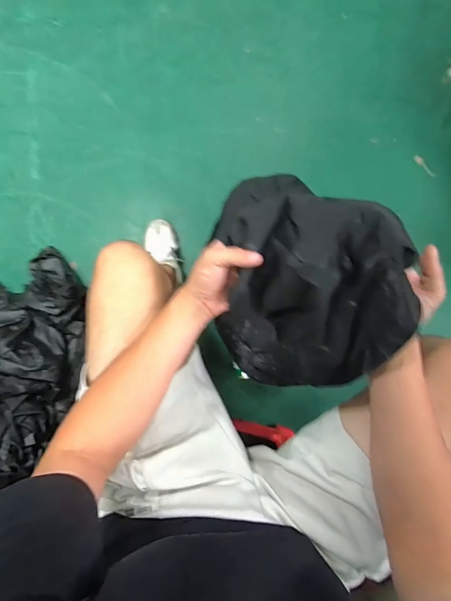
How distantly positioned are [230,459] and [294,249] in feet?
1.111

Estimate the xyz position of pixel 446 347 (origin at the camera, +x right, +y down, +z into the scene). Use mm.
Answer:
(316, 68, 486)

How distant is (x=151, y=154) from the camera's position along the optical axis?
3.453 feet

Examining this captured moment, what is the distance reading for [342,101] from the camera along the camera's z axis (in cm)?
113.4

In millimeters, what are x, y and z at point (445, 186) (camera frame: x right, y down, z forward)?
(696, -361, 1074)

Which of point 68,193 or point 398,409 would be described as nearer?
point 398,409

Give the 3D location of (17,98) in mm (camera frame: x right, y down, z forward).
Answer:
(-697, -680, 1140)

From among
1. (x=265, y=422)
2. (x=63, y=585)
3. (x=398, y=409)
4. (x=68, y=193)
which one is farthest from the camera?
(x=68, y=193)

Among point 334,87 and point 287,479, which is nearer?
point 287,479

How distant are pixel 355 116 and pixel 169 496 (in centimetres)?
119.1

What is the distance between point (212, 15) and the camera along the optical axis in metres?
1.119

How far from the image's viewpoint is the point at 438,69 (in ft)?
3.930

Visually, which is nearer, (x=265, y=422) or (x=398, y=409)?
(x=398, y=409)

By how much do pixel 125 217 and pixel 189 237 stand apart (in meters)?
0.205

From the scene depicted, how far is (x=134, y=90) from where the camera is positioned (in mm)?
1129

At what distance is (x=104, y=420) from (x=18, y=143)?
1094mm

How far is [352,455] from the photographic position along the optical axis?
474 millimetres

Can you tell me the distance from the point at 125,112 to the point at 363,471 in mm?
1196

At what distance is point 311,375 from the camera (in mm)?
514

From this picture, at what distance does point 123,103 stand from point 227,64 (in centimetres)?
35.9

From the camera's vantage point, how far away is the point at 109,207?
3.463 ft

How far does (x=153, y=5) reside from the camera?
3.829 feet

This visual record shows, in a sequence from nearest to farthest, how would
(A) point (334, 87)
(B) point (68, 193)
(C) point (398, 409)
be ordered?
(C) point (398, 409), (B) point (68, 193), (A) point (334, 87)
